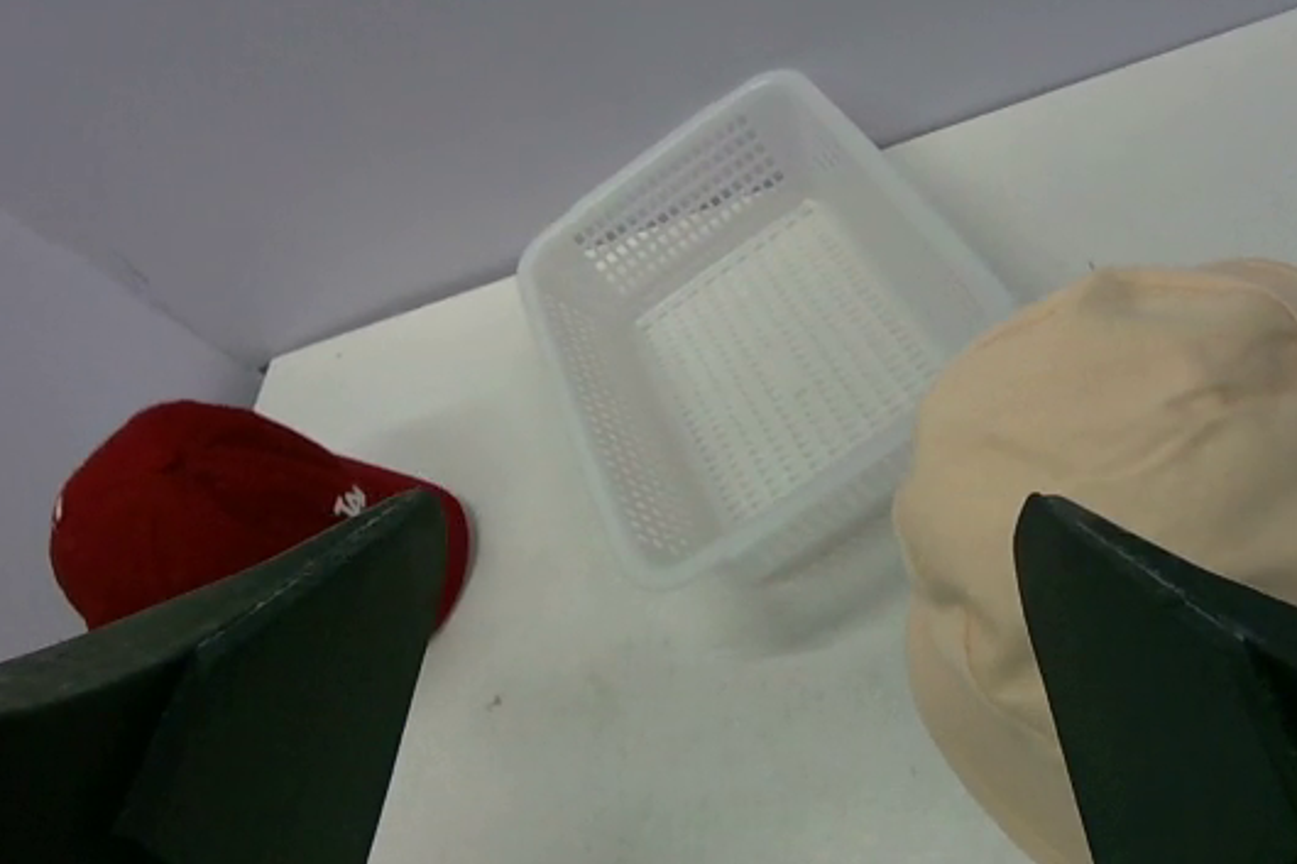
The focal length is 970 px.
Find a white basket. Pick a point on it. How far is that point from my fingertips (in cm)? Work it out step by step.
Where the fingertips would meet: pixel (710, 497), depth ≈ 14.9 cm
White basket: pixel (747, 307), depth ≈ 74.4 cm
Ahead = object depth − fingertip depth = 74.4 − 14.9 = 59.5 cm
Right of the fingertips ≈ 1.7 cm
Down from the fingertips ≈ -7.2 cm
Straight-line distance = √(ahead² + right² + down²) = √(59.5² + 1.7² + (-7.2)²) = 60.0 cm
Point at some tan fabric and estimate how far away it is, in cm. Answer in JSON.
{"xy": [1249, 414], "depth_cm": 27.1}
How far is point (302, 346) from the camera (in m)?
1.043
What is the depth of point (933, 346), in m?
0.639
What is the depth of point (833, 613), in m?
0.582
